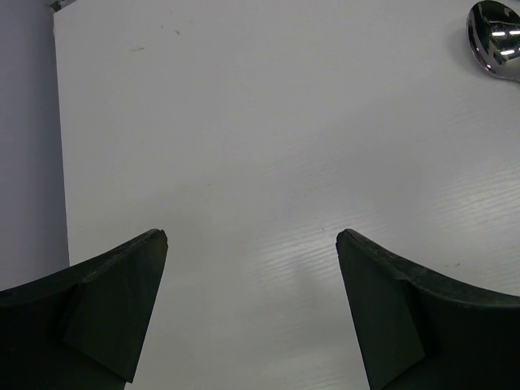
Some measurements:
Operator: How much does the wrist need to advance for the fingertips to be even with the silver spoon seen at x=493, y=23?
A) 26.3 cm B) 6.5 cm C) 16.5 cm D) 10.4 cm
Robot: C
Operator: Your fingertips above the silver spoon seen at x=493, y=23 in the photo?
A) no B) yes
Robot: A
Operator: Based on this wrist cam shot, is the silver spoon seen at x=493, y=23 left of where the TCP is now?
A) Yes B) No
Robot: B
